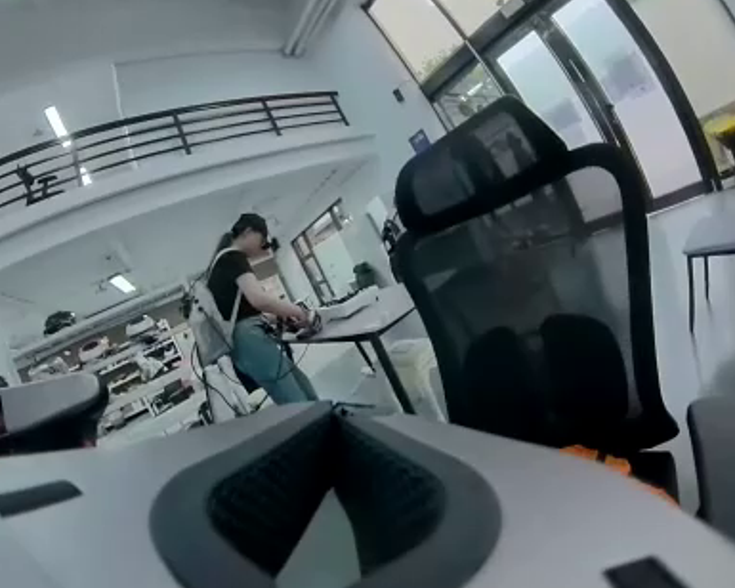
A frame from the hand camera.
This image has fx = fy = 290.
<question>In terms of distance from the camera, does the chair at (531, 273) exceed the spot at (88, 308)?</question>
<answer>No.</answer>
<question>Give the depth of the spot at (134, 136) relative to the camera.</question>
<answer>Around 2.48 meters.</answer>
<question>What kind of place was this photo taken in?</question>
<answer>An indoor workshop or lab-like room</answer>
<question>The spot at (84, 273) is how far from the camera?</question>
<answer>Around 3.14 meters.</answer>
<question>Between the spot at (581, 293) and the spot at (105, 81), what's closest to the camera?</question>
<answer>The spot at (581, 293).</answer>
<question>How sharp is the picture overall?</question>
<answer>Rather soft and slightly blurry</answer>
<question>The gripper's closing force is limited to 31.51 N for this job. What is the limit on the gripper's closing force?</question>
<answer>31.51 N</answer>
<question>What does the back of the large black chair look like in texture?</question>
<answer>It is a dark, see-through mesh stretched across a black frame.</answer>
